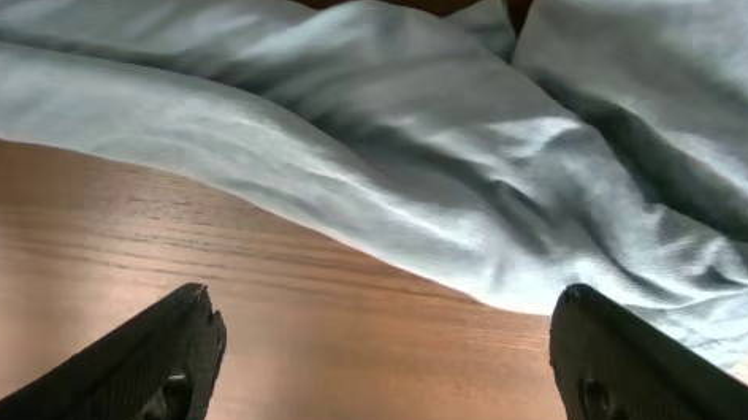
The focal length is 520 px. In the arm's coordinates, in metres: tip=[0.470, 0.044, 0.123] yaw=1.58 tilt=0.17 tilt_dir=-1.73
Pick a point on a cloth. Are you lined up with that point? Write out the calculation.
Cloth: at (534, 124)
Going straight down, the gripper lands at: (432, 171)
Gap right in the picture ~ 0.034 m
Gap up in the picture ~ 0.020 m
Picture right, in the arm's axes = (cos(yaw), sin(yaw)) = (cos(1.58), sin(1.58)) = (-0.009, 1.000)
Picture up, in the arm's axes = (-sin(yaw), cos(yaw)) = (-1.000, -0.009)
Move = gap right * picture right + gap up * picture up = 0.034 * (-0.009, 1.000) + 0.020 * (-1.000, -0.009) = (-0.020, 0.034) m
Target = tip + move = (0.470, 0.044) + (-0.020, 0.034) = (0.450, 0.078) m
Length of the move = sqrt((-0.020)**2 + 0.034**2) = 0.039 m
Lined up (within 0.02 m)? 0.039 >= 0.02, so no
